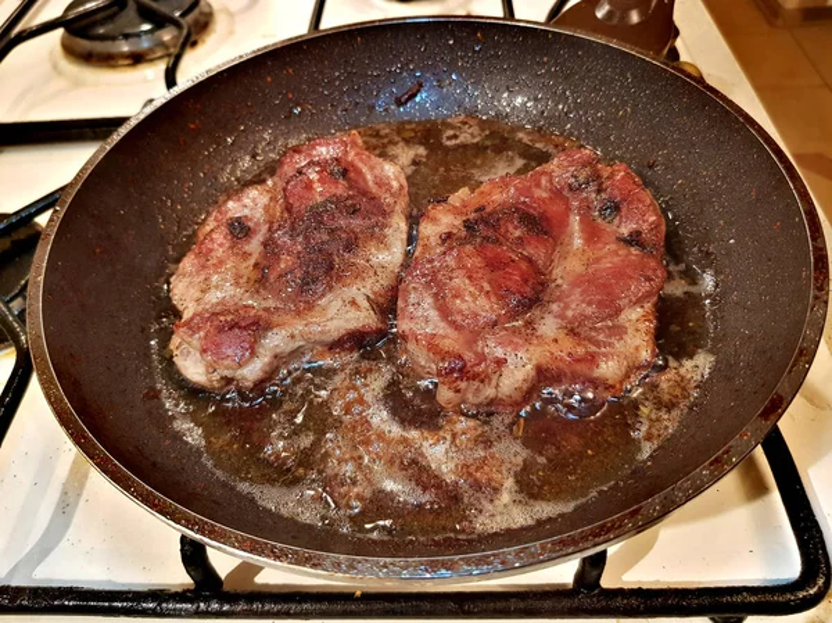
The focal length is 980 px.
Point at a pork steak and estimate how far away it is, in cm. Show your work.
Location: (537, 285)
Edges: (415, 365), (656, 207)
Apparent size = √((656 − 415)² + (365 − 207)²) = 288 px
Physical size ≈ 10.8 cm
Depth = focal length × physical size / apparent size = 980 × 10.8 / 288 = 36.8 cm
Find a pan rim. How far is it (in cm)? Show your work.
Location: (438, 561)
Edges: (56, 416), (810, 355)
Apparent size = √((810 − 56)² + (416 − 355)²) = 756 px
Physical size ≈ 22.6 cm
Depth = focal length × physical size / apparent size = 980 × 22.6 / 756 = 29.3 cm
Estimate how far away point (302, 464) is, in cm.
34.6
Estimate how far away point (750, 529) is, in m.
0.336
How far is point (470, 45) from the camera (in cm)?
45.7
